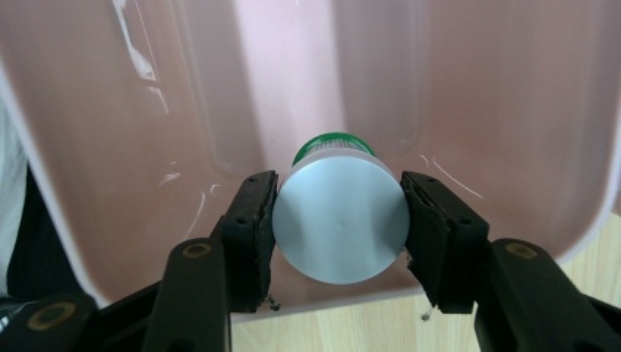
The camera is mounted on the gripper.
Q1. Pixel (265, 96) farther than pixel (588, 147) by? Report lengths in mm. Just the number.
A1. 104

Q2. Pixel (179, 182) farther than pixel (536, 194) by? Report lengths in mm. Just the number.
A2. 99

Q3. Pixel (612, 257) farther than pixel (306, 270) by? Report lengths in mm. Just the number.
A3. 176

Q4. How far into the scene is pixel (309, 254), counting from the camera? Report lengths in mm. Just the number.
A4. 80

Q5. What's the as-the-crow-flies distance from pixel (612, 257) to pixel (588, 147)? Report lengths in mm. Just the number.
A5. 238

